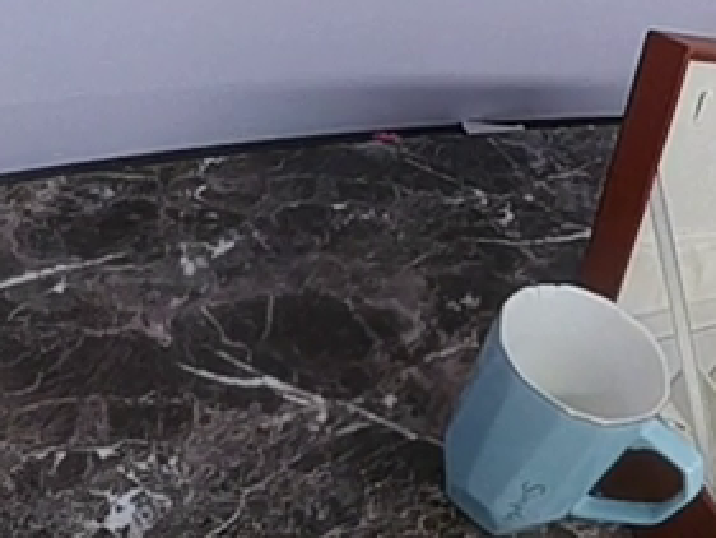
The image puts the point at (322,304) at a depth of 51.3 centimeters.
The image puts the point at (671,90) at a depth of 38.3 centimeters.
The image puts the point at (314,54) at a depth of 61.7 centimeters.
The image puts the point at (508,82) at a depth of 74.4 centimeters.
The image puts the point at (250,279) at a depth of 51.2 centimeters.
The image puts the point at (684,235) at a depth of 46.8 centimeters.
